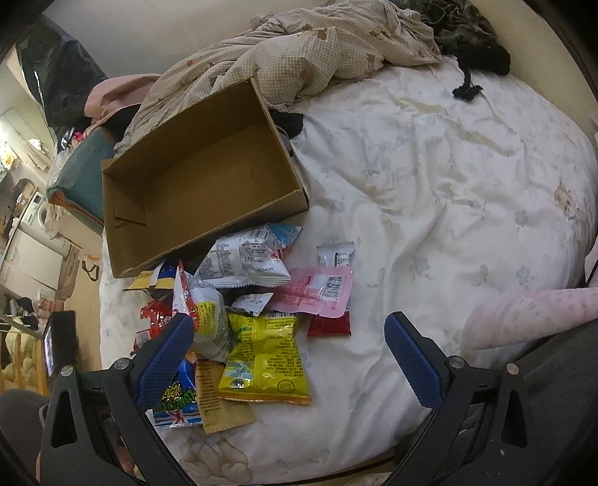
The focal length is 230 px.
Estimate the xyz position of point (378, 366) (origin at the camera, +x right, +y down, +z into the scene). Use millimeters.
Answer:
(83, 110, 183)

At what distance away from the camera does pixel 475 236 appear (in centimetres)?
19.1

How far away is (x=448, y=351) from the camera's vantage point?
16.3 centimetres

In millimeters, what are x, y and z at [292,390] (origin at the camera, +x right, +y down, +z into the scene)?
(3, 133, 186)

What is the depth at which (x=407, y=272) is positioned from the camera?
0.713 feet

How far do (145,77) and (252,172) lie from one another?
1031mm

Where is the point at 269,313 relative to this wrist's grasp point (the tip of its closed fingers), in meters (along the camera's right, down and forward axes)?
(-0.021, 0.029, 0.096)

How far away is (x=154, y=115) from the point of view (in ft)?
1.832

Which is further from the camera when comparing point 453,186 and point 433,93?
point 433,93

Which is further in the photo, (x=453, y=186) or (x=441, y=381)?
(x=453, y=186)

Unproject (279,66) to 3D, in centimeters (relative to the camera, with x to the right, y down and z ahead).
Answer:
(-2.0, -36.7, 35.8)

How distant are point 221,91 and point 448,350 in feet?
1.290

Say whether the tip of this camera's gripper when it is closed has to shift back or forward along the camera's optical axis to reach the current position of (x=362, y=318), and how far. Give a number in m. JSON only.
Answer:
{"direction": "forward", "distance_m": 0.084}

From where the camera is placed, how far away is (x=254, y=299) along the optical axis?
228mm

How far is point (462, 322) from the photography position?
169mm

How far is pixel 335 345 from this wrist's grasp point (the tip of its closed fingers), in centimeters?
10.9

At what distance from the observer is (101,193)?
21.50 inches

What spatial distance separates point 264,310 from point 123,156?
30.7cm

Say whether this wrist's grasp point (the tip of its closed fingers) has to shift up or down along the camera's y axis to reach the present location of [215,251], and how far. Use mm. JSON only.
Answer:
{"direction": "up", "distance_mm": 34}

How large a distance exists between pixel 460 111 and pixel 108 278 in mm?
793

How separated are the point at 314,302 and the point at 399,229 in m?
0.123

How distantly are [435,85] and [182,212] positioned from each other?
0.601 m

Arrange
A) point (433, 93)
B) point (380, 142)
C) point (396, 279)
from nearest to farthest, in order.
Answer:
1. point (396, 279)
2. point (380, 142)
3. point (433, 93)

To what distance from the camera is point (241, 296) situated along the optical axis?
0.247 metres

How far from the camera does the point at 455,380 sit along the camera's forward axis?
0.052 metres

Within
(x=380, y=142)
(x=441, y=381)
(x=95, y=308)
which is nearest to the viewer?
(x=441, y=381)

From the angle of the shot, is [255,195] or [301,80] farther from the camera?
[301,80]
